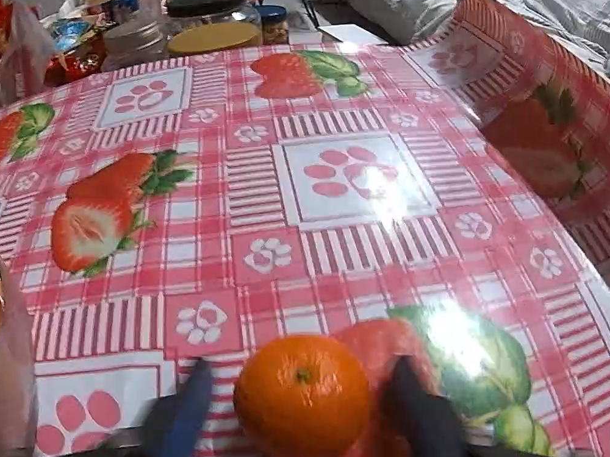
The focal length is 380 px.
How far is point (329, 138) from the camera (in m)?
0.209
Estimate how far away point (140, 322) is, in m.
0.139
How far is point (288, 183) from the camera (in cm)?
18.6
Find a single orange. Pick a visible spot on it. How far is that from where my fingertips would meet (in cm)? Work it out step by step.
Where the fingertips would meet: pixel (302, 373), depth ≈ 12.9 cm
Single orange: pixel (302, 398), depth ≈ 9.3 cm
Forward = object depth - fingertip depth = 9.3 - 12.9 = -3.6 cm
Right of the fingertips ≈ 0.0 cm
Down from the fingertips ≈ -0.4 cm
Total distance = sqrt(forward^2 + right^2 + down^2) = sqrt((-3.6)^2 + 0.0^2 + (-0.4)^2) = 3.6 cm
